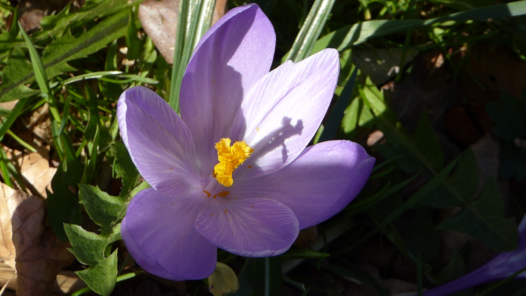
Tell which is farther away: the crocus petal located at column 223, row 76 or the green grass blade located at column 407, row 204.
The green grass blade

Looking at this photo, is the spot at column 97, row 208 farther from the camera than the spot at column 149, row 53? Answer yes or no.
No

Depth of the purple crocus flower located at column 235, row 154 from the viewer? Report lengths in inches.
Approx. 5.8 in

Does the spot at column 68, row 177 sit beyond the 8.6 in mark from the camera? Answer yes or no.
No

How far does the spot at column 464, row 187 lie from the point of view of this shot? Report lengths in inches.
Approx. 7.7 in

